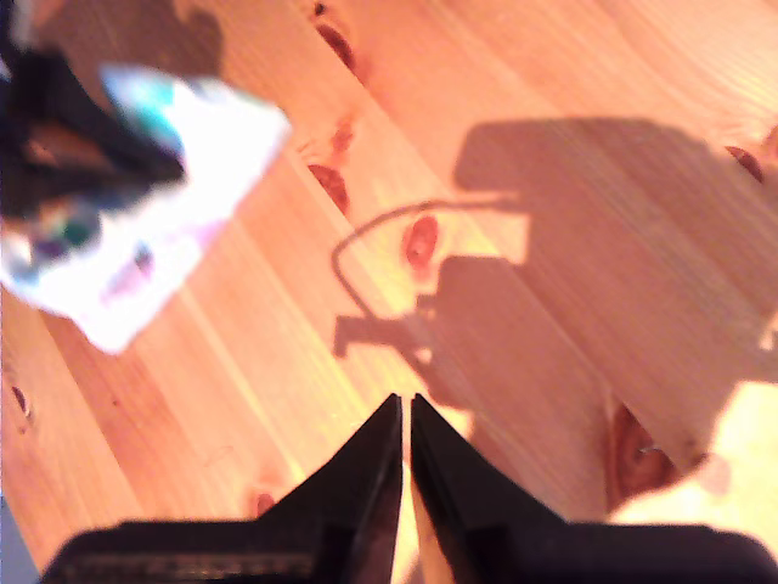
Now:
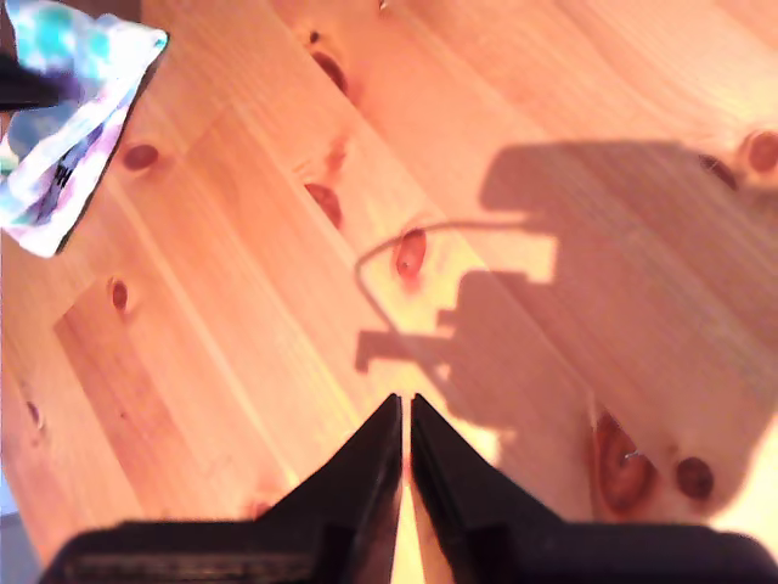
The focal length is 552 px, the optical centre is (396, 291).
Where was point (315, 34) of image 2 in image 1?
[320, 6]
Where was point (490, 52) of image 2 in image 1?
[508, 31]
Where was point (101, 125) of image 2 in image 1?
hidden
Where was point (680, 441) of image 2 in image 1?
[697, 435]
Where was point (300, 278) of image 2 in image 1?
[305, 264]
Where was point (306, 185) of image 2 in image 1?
[310, 166]
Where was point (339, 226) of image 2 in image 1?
[345, 210]
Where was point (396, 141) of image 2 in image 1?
[407, 123]
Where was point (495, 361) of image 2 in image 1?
[509, 353]
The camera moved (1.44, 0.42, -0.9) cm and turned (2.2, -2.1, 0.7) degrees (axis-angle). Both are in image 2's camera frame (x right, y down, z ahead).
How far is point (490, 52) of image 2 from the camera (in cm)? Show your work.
Match in image 1: (508, 31)
Lens distortion: small
With the camera's turn undone = (508, 31) rotated by (-2.2, 2.1, -0.7) degrees = (524, 53)
Disparity in x = 524 - 490 = 34 px
Pixels from centre = 524 - 396 = 128 px
Depth = (focal length * move right - pixels from centre * move ahead) / disparity = (552 * 1.44 - 128 * (-0.9)) / 34 = (794.88 - (-115.2)) / 34 = 910.08 / 34 = 26.8 cm
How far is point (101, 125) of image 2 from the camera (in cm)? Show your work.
Match in image 1: hidden, so can't triangulate
Estimated depth ~ 34.3 cm
